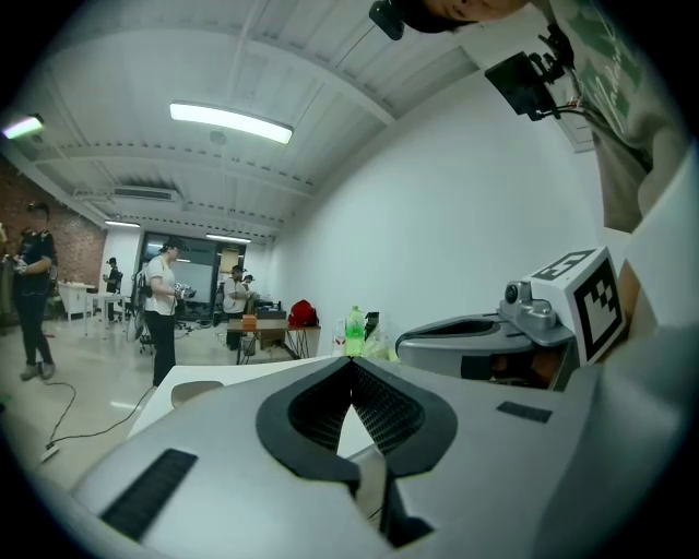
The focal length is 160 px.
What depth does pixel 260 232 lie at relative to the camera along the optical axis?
421.1cm

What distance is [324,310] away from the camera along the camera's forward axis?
1794 mm

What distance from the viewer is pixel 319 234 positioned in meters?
2.15

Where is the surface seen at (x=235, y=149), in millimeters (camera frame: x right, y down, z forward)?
(-1480, -1691, 1589)

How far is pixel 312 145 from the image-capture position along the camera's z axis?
172.4 cm

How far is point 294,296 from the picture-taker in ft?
8.53

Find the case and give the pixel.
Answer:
(196, 389)

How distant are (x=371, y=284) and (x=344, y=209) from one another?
0.95 metres

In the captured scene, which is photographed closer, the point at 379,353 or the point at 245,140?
the point at 379,353

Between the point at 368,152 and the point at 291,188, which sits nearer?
the point at 368,152

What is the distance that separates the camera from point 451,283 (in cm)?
80.6

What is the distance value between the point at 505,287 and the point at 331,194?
6.796 ft

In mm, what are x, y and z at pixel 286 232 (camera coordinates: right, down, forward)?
(-1381, -1033, 3487)

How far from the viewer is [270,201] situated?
296.5cm

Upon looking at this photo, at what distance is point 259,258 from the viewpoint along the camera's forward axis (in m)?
4.36

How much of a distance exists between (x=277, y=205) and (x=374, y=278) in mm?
2906

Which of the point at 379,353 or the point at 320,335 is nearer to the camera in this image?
the point at 379,353

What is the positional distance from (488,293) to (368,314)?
27.01 inches
